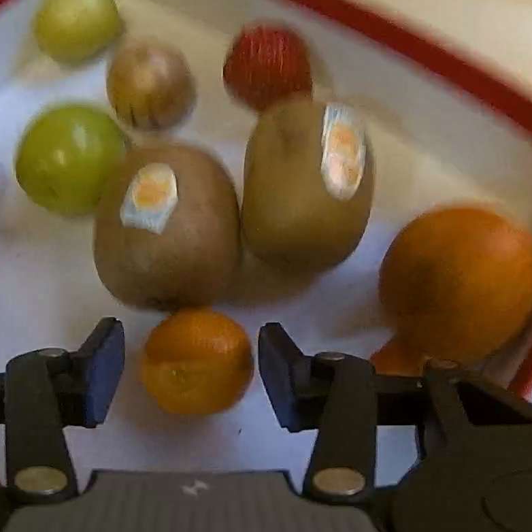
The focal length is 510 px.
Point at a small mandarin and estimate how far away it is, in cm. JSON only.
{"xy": [196, 361], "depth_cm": 13.5}
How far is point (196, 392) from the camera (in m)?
0.134
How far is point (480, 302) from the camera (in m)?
0.128
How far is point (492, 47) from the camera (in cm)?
26.7
